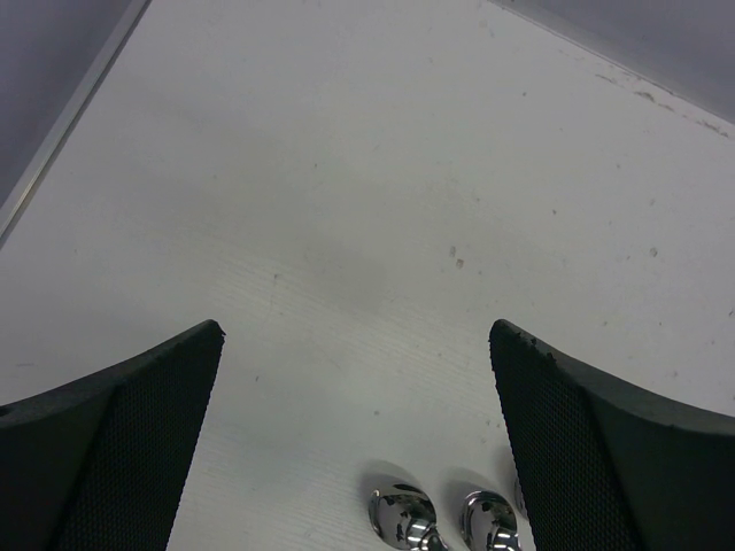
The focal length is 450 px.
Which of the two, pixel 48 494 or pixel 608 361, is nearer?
pixel 48 494

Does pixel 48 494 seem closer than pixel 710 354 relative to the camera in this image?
Yes

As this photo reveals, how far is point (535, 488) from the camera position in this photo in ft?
0.354

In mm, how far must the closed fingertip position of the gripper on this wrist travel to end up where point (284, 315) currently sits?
189

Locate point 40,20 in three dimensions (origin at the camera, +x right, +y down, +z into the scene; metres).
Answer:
(-0.246, -0.191, 0.327)

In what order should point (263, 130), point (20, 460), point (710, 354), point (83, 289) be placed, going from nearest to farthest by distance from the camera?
point (20, 460) → point (83, 289) → point (263, 130) → point (710, 354)

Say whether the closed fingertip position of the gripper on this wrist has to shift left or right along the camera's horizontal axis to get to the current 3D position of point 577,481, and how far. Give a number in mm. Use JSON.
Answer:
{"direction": "right", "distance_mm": 46}

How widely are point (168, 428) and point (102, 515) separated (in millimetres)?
28

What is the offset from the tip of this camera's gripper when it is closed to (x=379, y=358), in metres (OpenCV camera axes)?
(0.012, 0.035, 0.186)

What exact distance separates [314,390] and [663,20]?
0.445 meters

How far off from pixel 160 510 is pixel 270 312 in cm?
21.9

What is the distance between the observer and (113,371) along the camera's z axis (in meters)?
0.105

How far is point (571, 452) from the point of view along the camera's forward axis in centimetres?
8.6

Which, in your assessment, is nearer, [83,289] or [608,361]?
[83,289]

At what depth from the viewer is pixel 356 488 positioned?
0.315m

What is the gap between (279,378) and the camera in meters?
0.319

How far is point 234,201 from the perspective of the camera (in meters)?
0.336

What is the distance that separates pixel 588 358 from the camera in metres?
0.362

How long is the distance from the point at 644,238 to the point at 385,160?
23.9 cm

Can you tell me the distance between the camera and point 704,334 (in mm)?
384

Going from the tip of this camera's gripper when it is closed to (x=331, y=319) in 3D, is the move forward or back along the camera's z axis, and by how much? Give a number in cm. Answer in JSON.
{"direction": "forward", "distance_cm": 18.5}

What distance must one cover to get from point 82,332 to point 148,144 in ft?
0.473

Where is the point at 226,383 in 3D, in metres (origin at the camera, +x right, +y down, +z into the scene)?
(-0.104, 0.074, 0.313)

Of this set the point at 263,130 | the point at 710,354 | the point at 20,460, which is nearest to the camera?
the point at 20,460

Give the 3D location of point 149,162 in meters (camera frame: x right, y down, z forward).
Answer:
(-0.167, -0.087, 0.330)

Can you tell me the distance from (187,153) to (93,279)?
0.372ft

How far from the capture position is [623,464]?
0.220 feet
